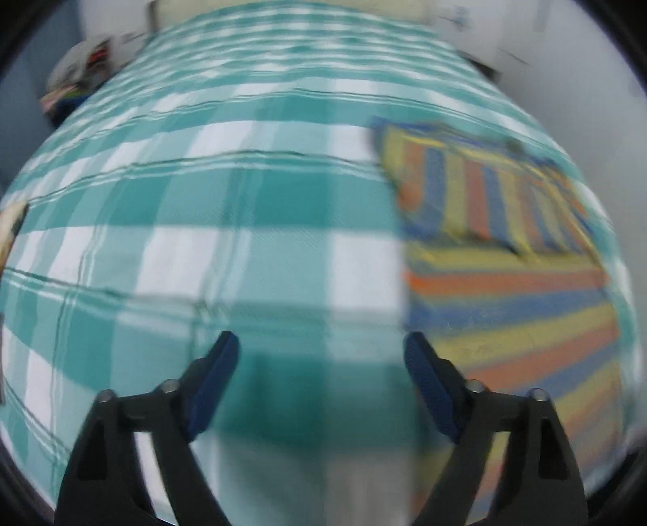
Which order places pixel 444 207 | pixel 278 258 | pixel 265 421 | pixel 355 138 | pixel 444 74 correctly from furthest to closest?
pixel 444 74
pixel 355 138
pixel 444 207
pixel 278 258
pixel 265 421

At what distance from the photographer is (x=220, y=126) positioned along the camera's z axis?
277 millimetres

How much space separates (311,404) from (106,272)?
218mm

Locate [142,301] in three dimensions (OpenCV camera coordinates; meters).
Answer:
(-0.146, 0.029, 0.165)

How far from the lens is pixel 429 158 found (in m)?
0.253

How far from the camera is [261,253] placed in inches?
7.57

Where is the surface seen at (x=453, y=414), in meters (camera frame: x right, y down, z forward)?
(0.043, 0.048, 0.061)

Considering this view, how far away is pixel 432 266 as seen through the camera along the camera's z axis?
0.608ft

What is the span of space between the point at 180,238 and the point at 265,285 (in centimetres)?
9.4

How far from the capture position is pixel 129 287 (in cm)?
17.0

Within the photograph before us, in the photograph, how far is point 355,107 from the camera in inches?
12.01

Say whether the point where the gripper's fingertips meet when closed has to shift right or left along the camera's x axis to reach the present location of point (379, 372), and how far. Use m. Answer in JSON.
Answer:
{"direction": "right", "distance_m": 0.040}

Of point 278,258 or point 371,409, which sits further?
point 278,258

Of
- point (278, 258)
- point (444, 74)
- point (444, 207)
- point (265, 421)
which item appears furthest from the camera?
point (444, 74)

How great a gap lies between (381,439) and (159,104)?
0.605 m

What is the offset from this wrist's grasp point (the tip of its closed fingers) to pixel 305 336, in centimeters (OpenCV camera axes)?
(-0.9, 1.2, 3.2)

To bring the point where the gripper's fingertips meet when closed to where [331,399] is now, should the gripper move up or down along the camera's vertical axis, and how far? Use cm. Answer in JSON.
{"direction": "down", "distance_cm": 5.0}

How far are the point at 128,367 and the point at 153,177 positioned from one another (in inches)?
8.35

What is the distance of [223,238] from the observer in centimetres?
19.8

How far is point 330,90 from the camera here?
33.2 cm

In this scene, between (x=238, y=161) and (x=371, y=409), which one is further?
(x=238, y=161)

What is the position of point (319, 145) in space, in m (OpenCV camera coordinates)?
(-0.001, -0.135, 0.255)

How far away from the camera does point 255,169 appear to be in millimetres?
235

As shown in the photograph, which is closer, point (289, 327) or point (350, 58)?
point (289, 327)

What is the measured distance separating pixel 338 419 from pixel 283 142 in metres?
0.272

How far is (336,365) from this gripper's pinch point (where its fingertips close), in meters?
0.039

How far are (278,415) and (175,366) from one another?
81 mm
